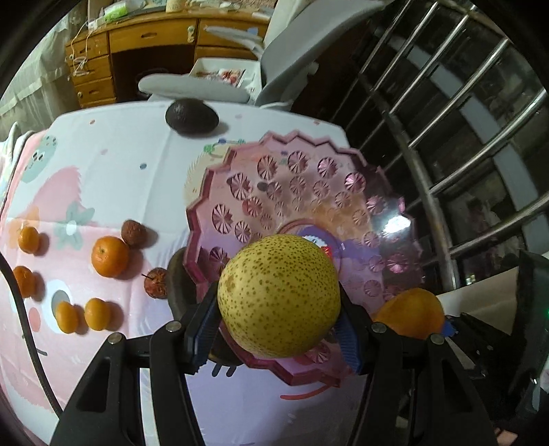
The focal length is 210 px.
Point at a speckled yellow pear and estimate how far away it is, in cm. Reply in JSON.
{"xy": [278, 295], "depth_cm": 8.0}
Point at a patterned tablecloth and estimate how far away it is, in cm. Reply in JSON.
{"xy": [103, 172], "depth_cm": 22.3}
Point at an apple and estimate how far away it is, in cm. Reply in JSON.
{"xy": [409, 315], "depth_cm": 11.9}
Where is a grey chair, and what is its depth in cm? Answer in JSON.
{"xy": [192, 84], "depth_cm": 31.0}
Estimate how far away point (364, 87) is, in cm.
47.6
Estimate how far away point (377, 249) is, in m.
0.261
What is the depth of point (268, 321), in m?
0.079
